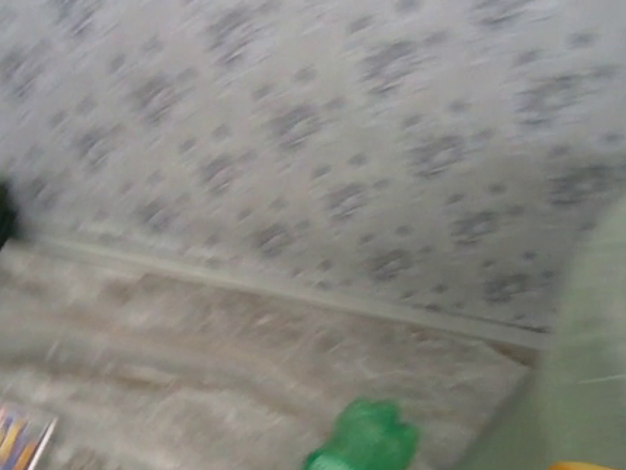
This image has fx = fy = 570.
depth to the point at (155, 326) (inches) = 19.7
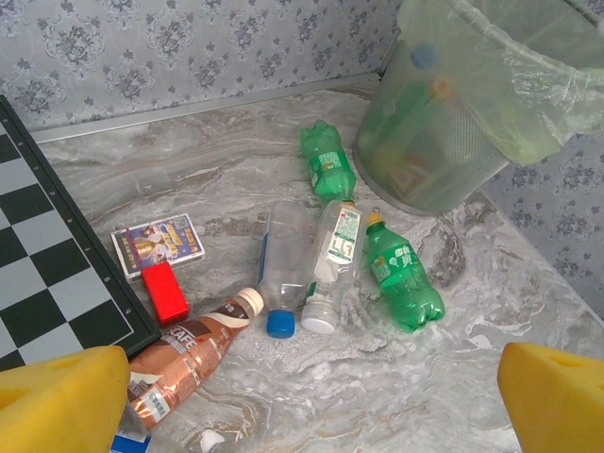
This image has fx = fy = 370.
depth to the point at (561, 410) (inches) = 2.8
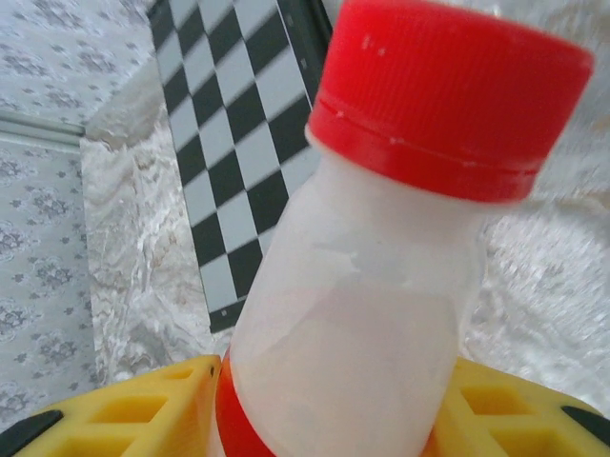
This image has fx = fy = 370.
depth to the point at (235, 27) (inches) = 12.3
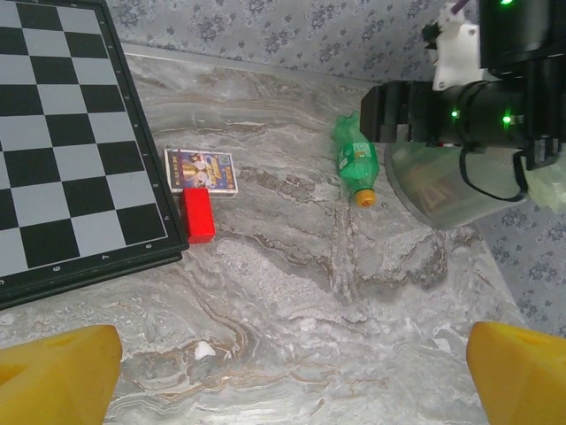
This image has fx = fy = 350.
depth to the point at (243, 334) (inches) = 15.5
